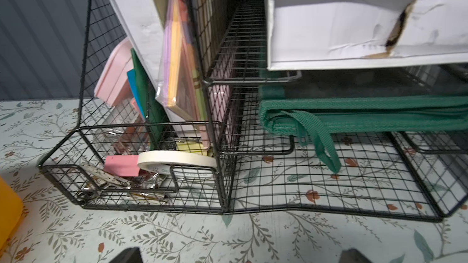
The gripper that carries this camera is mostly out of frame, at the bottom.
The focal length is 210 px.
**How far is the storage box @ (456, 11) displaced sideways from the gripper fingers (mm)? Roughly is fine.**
119 right

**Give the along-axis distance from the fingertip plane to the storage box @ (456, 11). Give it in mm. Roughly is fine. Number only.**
73

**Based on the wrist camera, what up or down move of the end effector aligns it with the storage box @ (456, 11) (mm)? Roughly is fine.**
95 up

